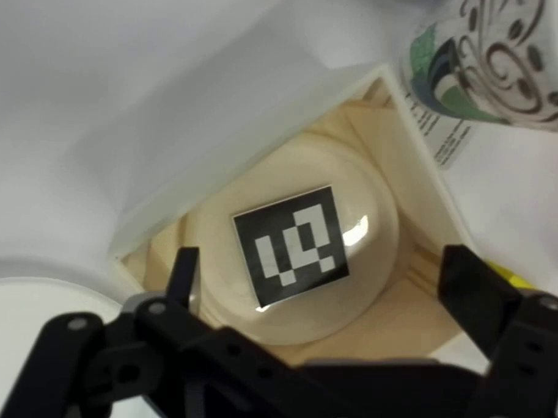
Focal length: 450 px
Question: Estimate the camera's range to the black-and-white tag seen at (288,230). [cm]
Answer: ~25.0 cm

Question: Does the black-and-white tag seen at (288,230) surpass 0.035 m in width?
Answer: yes

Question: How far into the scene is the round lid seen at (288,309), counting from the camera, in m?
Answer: ~0.263 m

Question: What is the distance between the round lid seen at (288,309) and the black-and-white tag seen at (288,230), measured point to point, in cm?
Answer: ~4.9 cm

